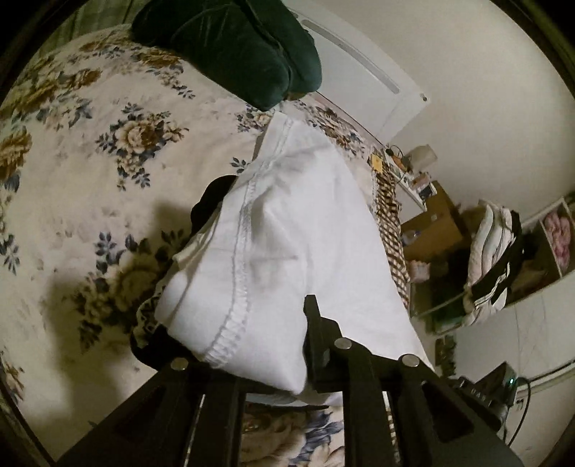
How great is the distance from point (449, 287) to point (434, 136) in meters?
1.151

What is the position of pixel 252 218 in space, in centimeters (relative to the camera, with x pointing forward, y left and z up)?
(11.7, 2.0, 1.5)

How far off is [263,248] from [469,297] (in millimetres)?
1598

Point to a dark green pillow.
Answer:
(233,47)

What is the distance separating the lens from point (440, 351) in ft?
5.048

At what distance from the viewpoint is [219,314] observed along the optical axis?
0.076 meters

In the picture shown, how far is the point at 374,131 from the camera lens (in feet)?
3.829

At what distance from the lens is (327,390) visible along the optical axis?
68 mm

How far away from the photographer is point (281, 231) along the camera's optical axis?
0.119 m

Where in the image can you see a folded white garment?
[287, 233]

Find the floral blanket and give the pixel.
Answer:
(90, 161)

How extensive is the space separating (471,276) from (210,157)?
159.5cm

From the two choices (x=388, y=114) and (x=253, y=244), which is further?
(x=388, y=114)

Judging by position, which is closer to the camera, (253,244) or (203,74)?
(253,244)

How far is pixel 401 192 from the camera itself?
1.229 meters

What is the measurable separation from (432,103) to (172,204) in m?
1.478

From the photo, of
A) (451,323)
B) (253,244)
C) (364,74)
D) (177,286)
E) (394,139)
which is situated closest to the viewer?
(177,286)

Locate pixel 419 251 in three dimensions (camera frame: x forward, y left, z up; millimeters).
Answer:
(1572, -1051, -51)

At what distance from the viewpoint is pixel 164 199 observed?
0.334 meters

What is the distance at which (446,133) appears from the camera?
1.062m
